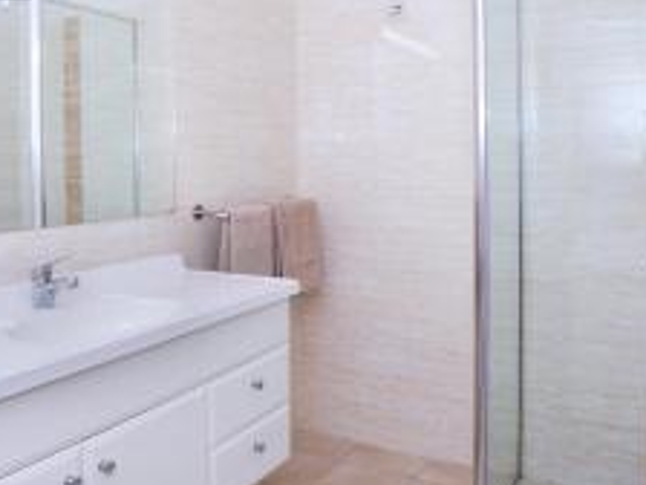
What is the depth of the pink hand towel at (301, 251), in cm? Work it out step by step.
Opposite edges: (300, 198), (304, 293)
True span: about 35.3 cm
Apparent span = sqrt((304 - 300)^2 + (293 - 198)^2) = 95 px
Focal length: about 700 px
Distance from the camera = focal length * true span / apparent span = 700 * 35.3 / 95 = 260.1 cm
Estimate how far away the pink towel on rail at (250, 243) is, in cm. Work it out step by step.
Opposite edges: (246, 204), (246, 273)
True span: about 23.3 cm
Apparent span = 273 - 204 = 69 px
Distance from the camera = focal length * true span / apparent span = 700 * 23.3 / 69 = 236.4 cm
